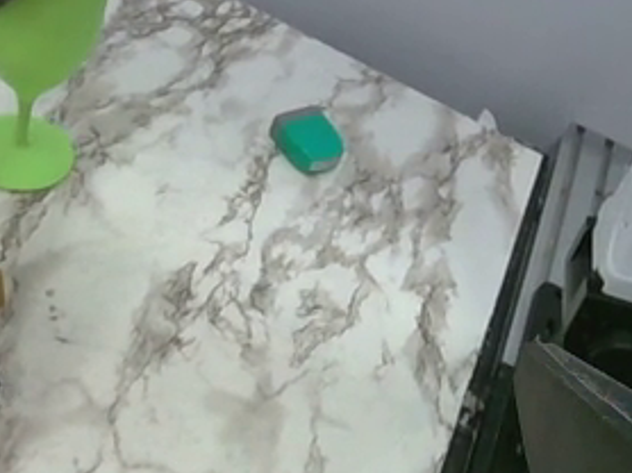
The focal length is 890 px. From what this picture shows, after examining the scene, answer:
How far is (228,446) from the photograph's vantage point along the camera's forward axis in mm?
536

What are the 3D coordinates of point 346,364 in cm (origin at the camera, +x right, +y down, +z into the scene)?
(2.0, 8.7, 60.0)

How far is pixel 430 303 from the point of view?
2.160 feet

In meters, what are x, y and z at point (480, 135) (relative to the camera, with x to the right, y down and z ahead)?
(0.147, -0.090, 0.803)

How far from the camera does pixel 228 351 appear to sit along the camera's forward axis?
1.898 ft

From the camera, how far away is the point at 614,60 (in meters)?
0.791

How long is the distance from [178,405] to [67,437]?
70 millimetres

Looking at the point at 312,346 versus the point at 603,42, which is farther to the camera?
the point at 603,42

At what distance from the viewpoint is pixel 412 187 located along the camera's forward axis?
0.733m

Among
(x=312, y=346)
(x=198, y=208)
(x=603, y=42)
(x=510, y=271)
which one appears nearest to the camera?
(x=312, y=346)

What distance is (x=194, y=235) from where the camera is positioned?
631 millimetres

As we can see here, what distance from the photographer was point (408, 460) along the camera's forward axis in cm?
56.8

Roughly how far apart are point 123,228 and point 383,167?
0.229m

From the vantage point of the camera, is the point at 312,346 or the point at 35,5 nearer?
the point at 35,5

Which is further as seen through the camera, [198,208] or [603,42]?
[603,42]

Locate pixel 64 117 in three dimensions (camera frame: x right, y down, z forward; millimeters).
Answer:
(-188, -89, 664)

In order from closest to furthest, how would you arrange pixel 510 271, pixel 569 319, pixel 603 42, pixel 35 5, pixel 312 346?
pixel 35 5, pixel 569 319, pixel 312 346, pixel 510 271, pixel 603 42

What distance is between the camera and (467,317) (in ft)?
2.170

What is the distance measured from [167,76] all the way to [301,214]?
168 millimetres

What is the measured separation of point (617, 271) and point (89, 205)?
0.350 m

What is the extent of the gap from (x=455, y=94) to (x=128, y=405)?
48.1 cm

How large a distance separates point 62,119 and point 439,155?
1.031 feet

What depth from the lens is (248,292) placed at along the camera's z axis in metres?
0.614
